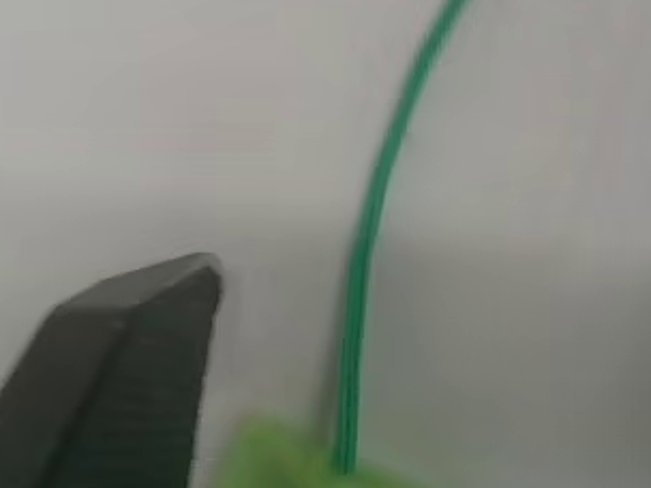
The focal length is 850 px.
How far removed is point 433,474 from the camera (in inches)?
4.40

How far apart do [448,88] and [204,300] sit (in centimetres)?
4.6

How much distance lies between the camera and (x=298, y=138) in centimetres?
11.8

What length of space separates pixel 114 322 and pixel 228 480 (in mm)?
45

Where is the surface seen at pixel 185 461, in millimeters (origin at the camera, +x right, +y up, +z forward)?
(-14, -22, 88)

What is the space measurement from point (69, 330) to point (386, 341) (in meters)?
0.05

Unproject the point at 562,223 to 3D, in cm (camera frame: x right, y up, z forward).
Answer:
(3.2, 0.3, 11.2)

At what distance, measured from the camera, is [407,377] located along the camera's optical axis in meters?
0.11

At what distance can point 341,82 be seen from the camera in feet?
0.39

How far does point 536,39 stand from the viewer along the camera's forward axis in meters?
0.12

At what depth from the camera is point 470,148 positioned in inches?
4.52

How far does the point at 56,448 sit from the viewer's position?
2.53 inches

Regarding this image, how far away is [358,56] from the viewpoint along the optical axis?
118 millimetres

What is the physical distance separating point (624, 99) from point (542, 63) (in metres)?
0.01

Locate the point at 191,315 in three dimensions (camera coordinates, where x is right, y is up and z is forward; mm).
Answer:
(-14, -7, 91)

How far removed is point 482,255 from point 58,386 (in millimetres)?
62

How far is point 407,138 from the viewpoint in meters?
0.12
